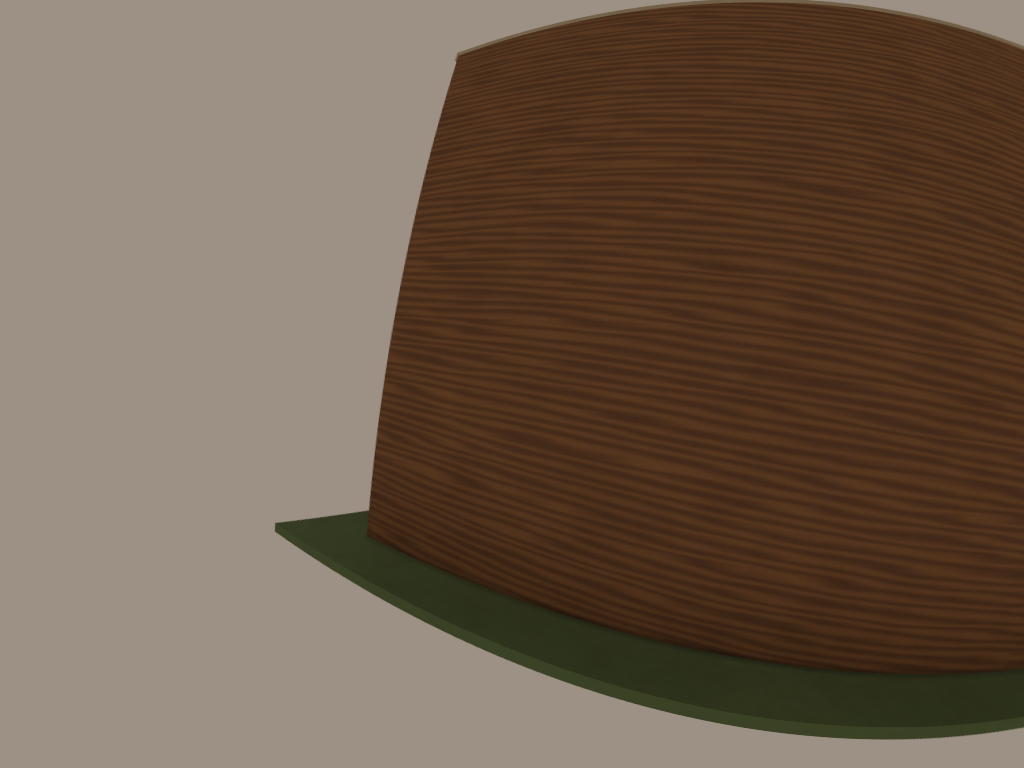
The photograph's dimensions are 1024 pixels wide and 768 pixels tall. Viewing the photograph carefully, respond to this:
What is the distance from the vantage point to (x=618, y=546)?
1486 mm

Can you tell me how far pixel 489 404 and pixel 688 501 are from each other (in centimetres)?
89.9

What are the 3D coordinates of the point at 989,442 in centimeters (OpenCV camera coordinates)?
(168.7, 20.7, 82.2)

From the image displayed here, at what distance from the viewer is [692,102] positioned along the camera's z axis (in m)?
1.488

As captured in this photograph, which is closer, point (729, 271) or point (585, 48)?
point (729, 271)

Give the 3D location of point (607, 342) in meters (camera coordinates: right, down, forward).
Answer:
(0.362, -0.157, 1.596)

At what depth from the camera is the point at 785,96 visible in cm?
128.0

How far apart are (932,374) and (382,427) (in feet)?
7.928

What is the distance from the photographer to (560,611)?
155.9 centimetres

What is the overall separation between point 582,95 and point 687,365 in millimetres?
1412

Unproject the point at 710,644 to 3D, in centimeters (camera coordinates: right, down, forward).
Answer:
(73.0, 95.8, 126.0)

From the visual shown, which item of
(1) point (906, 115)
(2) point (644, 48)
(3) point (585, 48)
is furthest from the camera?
(3) point (585, 48)

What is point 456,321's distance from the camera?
1.953 m

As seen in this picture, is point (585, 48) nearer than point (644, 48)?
No

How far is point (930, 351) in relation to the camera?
98.6cm

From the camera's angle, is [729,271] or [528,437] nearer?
[729,271]

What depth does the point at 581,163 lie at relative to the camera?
172.4 cm

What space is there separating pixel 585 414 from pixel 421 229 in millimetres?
1314

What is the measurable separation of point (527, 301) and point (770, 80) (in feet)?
5.023

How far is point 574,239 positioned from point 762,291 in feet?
2.578

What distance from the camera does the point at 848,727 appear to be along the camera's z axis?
68.5 centimetres

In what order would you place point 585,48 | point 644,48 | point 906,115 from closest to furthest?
point 906,115 → point 644,48 → point 585,48

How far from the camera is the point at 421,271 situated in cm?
210.0
